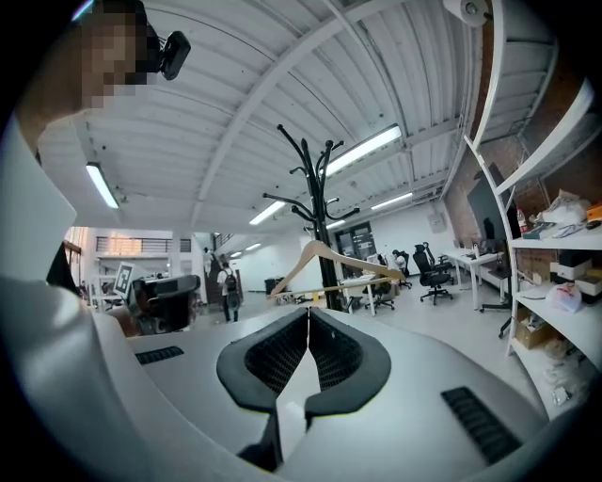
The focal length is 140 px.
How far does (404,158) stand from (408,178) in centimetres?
85.0

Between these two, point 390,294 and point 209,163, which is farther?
point 390,294

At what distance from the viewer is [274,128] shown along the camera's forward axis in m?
1.486

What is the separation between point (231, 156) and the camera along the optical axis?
1.771 metres

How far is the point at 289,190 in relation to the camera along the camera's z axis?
3.035m

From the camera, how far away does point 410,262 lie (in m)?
4.222

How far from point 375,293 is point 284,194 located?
292.8cm

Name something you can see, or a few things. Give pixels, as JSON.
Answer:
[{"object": "hanger", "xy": [325, 253]}, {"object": "rack", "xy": [324, 199]}]

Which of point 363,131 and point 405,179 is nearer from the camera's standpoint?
point 363,131

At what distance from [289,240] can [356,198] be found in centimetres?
258.6

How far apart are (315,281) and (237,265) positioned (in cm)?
336.0

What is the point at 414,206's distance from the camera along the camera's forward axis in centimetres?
411.6

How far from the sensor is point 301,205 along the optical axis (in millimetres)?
517

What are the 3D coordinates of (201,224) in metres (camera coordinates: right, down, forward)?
(-2.924, -0.430, 3.434)

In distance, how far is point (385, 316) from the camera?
2254mm

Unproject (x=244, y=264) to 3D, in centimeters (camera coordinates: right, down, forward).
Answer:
(-256.0, 100.2, 552.5)

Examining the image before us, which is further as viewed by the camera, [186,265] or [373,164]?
[186,265]

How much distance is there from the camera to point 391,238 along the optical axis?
4500mm
